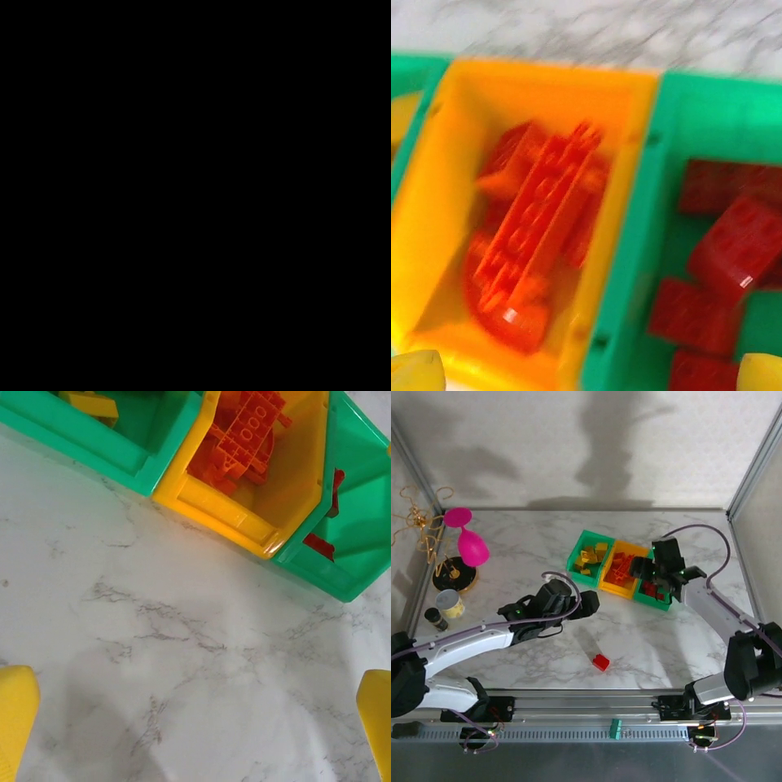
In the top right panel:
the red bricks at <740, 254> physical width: 3.3 cm
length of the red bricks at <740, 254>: 5.0 cm
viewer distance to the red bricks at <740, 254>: 17.6 cm
